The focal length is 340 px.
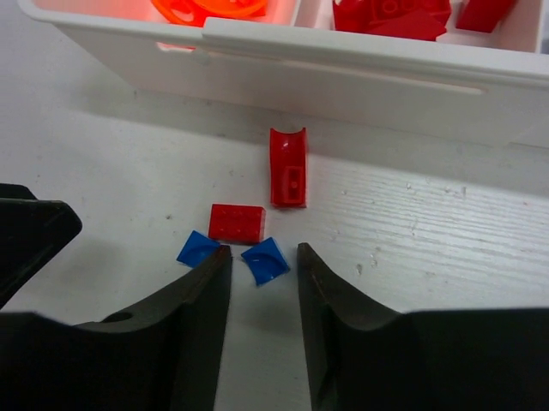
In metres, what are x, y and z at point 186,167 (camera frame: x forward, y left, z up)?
(0.170, 0.045, 0.020)

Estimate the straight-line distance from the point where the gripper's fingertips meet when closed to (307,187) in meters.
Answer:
0.036

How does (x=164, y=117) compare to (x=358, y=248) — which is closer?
(x=358, y=248)

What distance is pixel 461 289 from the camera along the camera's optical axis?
0.140 m

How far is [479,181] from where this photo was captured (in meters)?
0.147

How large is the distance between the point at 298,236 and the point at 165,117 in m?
0.094

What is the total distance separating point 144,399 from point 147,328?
0.013 m

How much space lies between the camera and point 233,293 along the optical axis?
6.07 inches

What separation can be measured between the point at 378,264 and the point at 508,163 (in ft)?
0.236

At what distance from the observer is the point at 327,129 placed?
0.533 feet

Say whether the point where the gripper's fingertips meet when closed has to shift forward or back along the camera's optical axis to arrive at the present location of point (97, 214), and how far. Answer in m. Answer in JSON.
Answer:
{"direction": "forward", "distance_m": 0.024}

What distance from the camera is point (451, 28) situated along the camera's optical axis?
158 millimetres

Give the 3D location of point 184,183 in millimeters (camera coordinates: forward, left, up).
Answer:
(169, 46, 12)

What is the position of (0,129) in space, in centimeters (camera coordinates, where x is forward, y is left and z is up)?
(19.3, 15.9, 4.5)

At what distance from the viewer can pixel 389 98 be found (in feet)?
0.410

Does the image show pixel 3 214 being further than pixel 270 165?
No

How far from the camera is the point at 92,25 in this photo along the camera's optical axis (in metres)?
0.121

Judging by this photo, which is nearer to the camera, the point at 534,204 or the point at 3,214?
the point at 3,214

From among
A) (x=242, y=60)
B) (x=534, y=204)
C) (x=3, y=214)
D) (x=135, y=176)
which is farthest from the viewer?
(x=135, y=176)

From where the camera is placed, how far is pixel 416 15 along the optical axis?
0.132 m

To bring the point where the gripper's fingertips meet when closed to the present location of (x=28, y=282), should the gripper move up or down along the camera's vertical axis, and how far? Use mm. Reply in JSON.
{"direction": "down", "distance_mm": 19}

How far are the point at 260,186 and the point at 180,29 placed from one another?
0.074 meters

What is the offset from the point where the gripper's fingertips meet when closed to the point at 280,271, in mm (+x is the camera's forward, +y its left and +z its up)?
(-1, -7, -8)

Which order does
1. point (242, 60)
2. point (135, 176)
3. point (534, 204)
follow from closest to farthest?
point (242, 60) → point (534, 204) → point (135, 176)

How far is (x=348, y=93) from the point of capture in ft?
0.421

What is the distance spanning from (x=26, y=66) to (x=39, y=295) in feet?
0.446

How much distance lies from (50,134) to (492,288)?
23.3cm
